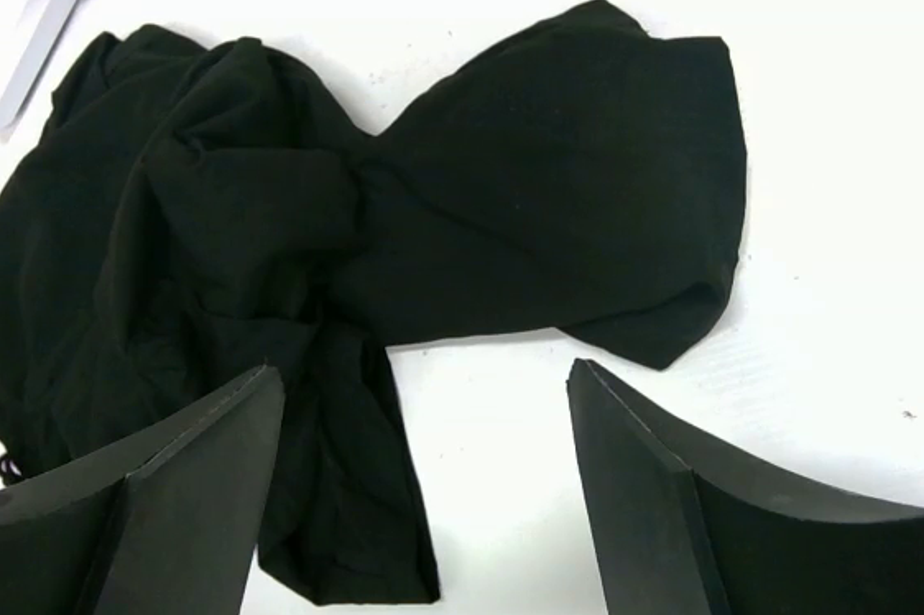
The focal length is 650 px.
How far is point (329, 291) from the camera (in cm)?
37.7
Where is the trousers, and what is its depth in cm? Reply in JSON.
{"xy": [411, 206], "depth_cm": 34.8}
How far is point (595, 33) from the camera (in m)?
0.307
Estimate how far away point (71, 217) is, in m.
0.489
